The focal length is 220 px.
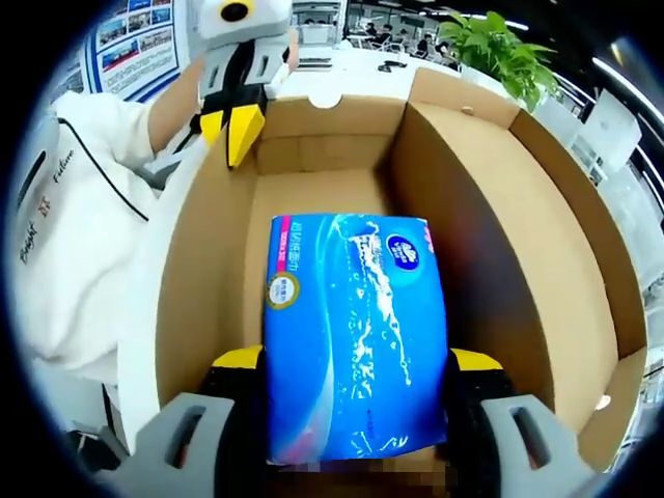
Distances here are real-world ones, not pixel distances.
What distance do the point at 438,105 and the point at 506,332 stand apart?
7.79 inches

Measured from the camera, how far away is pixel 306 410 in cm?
7.2

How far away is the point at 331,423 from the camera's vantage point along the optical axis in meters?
0.070

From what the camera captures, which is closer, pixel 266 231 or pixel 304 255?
pixel 304 255

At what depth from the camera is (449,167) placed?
126 millimetres

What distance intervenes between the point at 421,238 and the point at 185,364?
138mm

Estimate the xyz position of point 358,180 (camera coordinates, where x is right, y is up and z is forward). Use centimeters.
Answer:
(0.9, 7.7, 22.1)

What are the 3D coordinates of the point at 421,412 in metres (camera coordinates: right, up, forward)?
(0.032, -0.071, 0.074)

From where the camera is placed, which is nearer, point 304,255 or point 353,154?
point 304,255

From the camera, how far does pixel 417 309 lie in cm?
10.0

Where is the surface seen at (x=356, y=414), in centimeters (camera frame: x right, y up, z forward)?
(0.3, -6.7, 7.3)

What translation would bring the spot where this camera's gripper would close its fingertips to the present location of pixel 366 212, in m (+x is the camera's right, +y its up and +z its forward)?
(0.005, 0.093, 0.072)

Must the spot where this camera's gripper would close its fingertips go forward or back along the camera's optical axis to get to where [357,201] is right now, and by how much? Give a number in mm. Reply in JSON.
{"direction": "forward", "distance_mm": 78}

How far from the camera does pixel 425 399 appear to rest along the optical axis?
0.254 feet

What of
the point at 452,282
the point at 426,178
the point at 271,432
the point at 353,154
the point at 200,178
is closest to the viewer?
the point at 271,432

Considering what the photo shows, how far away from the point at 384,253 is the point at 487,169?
9.2 cm

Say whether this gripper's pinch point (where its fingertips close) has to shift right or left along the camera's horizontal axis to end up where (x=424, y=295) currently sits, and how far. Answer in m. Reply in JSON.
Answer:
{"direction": "right", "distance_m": 0.026}

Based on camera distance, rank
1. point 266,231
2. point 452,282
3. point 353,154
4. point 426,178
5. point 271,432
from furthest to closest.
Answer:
1. point 353,154
2. point 266,231
3. point 426,178
4. point 452,282
5. point 271,432

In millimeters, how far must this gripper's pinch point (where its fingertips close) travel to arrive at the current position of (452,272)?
70

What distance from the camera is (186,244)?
0.273 feet

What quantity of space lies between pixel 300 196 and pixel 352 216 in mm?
103

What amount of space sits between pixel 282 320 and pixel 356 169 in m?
0.182

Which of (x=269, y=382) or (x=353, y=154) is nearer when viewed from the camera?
(x=269, y=382)

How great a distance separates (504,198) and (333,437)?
0.497 feet

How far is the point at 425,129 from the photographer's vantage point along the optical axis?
0.473 feet

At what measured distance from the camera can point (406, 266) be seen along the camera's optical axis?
0.361 feet

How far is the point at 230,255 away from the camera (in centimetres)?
13.8
